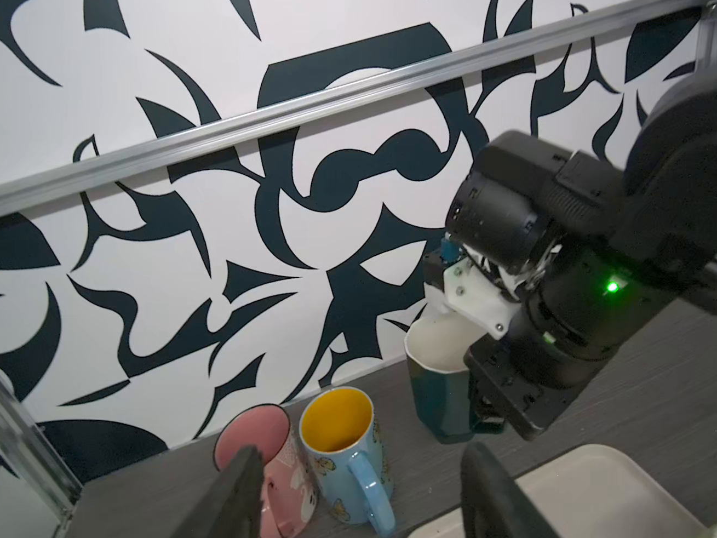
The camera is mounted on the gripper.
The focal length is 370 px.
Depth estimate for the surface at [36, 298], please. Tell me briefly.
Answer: In this image, the depth of the surface at [36, 298] is roughly 49.5 centimetres.
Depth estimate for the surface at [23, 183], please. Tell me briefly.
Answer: In this image, the depth of the surface at [23, 183] is roughly 42.0 centimetres.
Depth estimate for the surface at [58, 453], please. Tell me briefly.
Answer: In this image, the depth of the surface at [58, 453] is roughly 57.7 centimetres.
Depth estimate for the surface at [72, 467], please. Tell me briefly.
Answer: In this image, the depth of the surface at [72, 467] is roughly 59.1 centimetres.
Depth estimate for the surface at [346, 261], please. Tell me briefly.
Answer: In this image, the depth of the surface at [346, 261] is roughly 59.5 centimetres.
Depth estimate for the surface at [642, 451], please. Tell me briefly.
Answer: In this image, the depth of the surface at [642, 451] is roughly 41.8 centimetres.
